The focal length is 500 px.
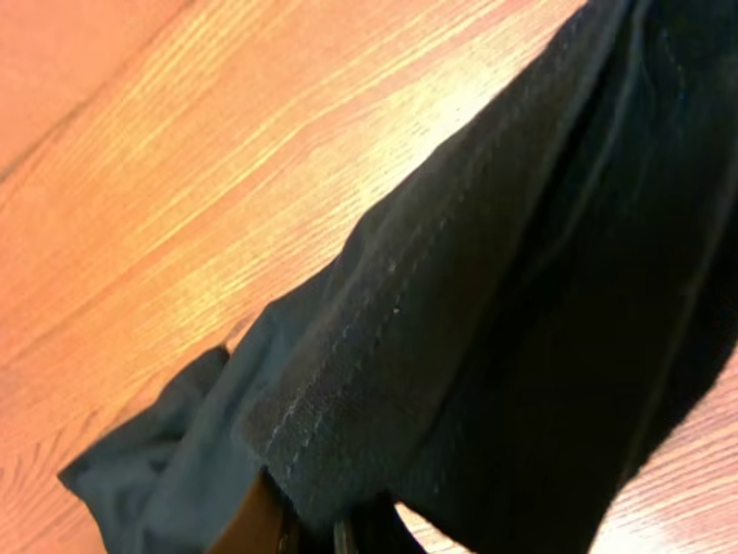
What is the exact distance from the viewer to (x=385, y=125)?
35.9 cm

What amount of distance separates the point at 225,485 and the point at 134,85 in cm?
35.0

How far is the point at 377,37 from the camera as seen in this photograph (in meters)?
0.360

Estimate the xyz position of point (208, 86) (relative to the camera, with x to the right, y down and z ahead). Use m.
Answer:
(-0.134, -0.158, 0.401)

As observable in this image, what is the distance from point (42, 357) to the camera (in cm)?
45.5

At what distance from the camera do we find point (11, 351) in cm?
46.7

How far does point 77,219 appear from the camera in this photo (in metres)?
0.441

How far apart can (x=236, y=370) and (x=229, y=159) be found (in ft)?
0.554

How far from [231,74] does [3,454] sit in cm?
44.2

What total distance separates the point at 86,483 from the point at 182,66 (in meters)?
0.380

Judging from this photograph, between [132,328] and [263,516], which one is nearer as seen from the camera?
[263,516]

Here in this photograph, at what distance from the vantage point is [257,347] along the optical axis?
375 mm

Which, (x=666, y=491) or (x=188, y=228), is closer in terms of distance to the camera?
(x=666, y=491)

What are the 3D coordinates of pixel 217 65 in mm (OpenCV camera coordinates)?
(-125, -174, 398)

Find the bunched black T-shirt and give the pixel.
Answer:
(520, 277)

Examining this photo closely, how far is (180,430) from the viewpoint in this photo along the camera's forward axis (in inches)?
15.85

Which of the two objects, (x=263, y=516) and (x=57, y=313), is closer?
(x=263, y=516)

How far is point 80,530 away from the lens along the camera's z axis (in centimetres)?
44.1
